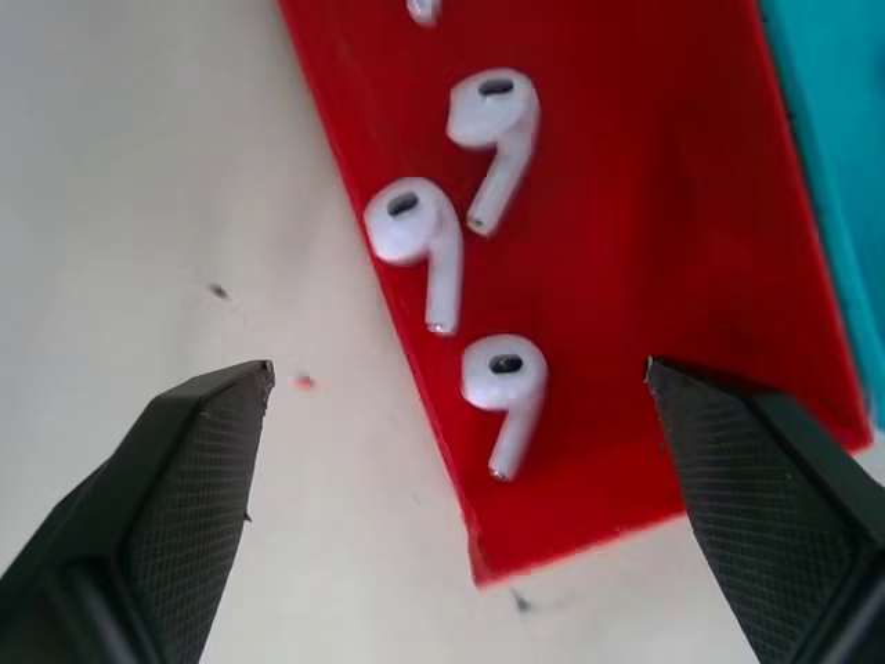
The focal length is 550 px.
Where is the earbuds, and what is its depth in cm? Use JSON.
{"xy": [501, 394], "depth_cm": 12.3}
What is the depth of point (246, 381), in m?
0.091
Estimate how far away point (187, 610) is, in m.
0.068
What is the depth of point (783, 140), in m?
0.103
